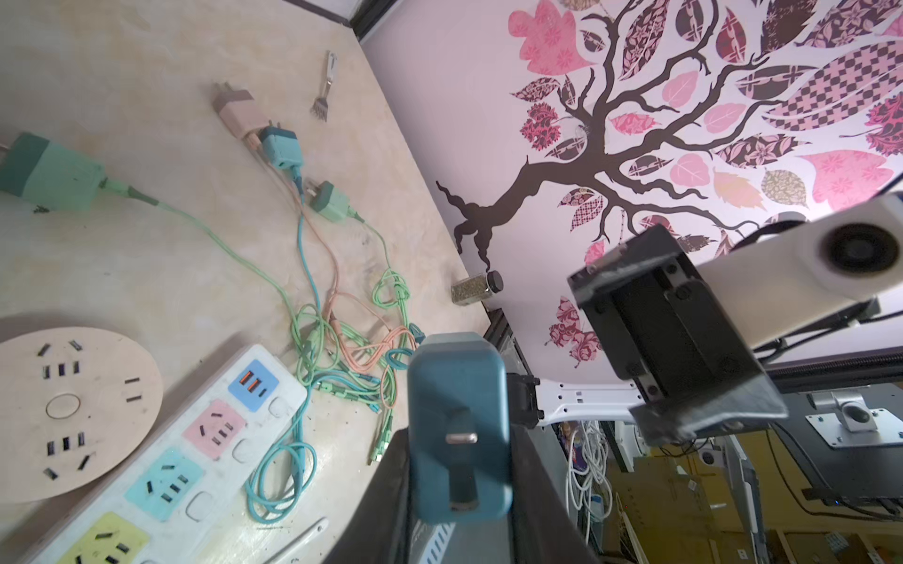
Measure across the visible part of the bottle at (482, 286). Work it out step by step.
Actual size ≈ 11.6 cm
Edges: (451, 297), (501, 280)
Apparent size = √((501 - 451)² + (297 - 280)²) = 53 px
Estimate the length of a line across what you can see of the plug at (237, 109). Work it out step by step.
Actual size ≈ 4.4 cm
Edges: (222, 120), (253, 99)
Apparent size = √((253 - 222)² + (120 - 99)²) = 37 px
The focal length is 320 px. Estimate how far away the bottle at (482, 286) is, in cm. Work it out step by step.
Depth = focal length × actual size / apparent size = 320 × 11.6 / 53 = 70.0 cm
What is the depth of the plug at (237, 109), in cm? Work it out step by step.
Depth = focal length × actual size / apparent size = 320 × 4.4 / 37 = 38.1 cm
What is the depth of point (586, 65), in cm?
60.4
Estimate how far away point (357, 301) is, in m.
0.471
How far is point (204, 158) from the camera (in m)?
0.358
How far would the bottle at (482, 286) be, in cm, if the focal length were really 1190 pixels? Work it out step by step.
Depth = focal length × actual size / apparent size = 1190 × 11.6 / 53 = 260.5 cm
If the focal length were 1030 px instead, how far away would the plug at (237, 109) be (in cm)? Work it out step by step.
Depth = focal length × actual size / apparent size = 1030 × 4.4 / 37 = 122.5 cm
